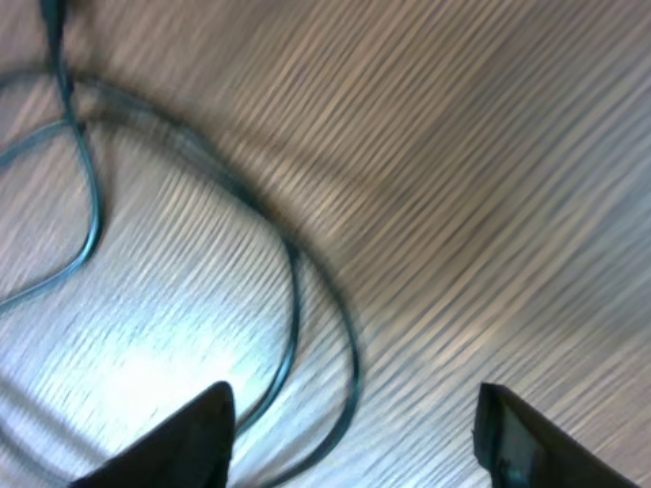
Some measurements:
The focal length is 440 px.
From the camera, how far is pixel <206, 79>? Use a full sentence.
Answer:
The range from the camera to pixel <206, 79> is 12.5cm.
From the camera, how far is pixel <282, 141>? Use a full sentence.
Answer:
The range from the camera to pixel <282, 141> is 12.4cm.
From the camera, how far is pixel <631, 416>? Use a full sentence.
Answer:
The range from the camera to pixel <631, 416> is 11.9cm.
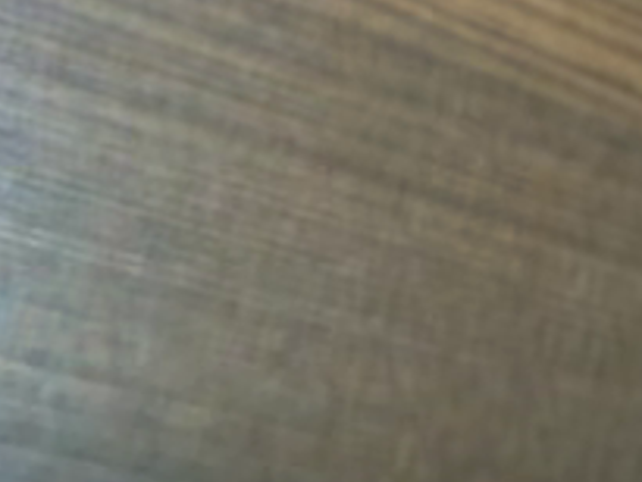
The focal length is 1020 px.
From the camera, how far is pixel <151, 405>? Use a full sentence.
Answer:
The range from the camera to pixel <151, 405> is 11.6cm.
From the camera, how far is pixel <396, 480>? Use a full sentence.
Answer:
The range from the camera to pixel <396, 480> is 11.6cm.
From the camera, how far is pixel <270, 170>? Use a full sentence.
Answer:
The range from the camera to pixel <270, 170> is 12.5cm.
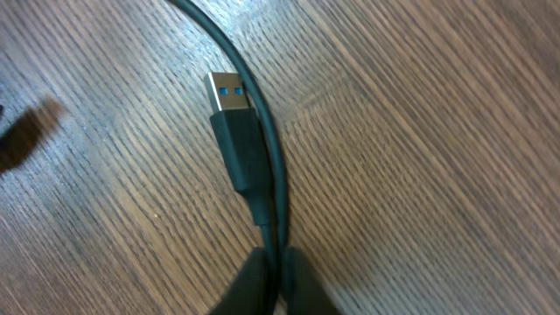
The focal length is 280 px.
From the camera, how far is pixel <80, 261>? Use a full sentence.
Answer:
The range from the camera to pixel <80, 261> is 10.4cm.
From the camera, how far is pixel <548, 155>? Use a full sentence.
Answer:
The range from the camera to pixel <548, 155> is 9.1cm.
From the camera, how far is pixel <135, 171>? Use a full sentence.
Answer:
The range from the camera to pixel <135, 171> is 10.2cm.
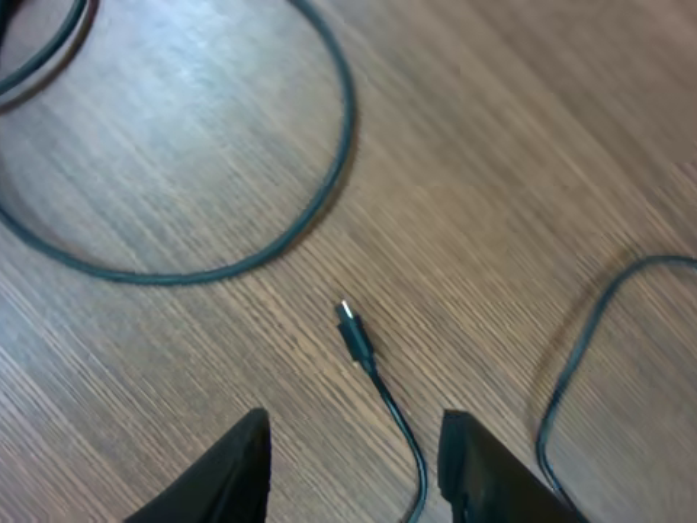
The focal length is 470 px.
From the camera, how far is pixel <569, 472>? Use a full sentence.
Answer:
The range from the camera to pixel <569, 472> is 18.8cm.
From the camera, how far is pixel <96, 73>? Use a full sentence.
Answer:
The range from the camera to pixel <96, 73> is 19.4cm.
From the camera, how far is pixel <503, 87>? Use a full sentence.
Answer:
The range from the camera to pixel <503, 87> is 19.1cm.
